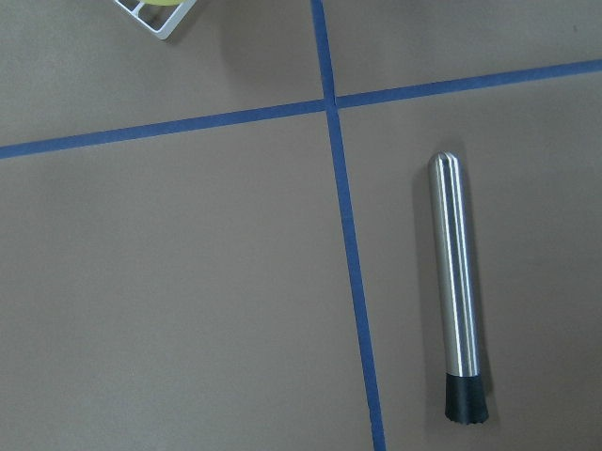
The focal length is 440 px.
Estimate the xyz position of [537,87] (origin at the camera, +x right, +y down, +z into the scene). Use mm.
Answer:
(191, -113, 352)

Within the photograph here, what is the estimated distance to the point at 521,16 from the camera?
351mm

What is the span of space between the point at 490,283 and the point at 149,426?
0.305 meters

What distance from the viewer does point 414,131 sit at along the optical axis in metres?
0.355

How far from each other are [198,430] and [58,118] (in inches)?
11.13

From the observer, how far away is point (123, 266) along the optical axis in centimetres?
36.1

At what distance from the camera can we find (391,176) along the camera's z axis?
35.6 centimetres

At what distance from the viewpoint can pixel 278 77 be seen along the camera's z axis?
1.169 feet

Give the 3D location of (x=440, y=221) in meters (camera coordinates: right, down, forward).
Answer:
(0.109, -0.005, 0.342)

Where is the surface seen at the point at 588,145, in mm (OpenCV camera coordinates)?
(232, -67, 352)

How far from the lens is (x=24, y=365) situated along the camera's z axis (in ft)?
1.195

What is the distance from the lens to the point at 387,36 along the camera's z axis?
35.4 cm

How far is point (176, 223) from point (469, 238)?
24.0cm

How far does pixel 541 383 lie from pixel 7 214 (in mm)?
462

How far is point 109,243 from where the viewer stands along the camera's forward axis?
0.361m

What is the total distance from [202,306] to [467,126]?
0.858 feet

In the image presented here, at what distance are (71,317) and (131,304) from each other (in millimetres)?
51

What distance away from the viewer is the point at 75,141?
0.360 meters
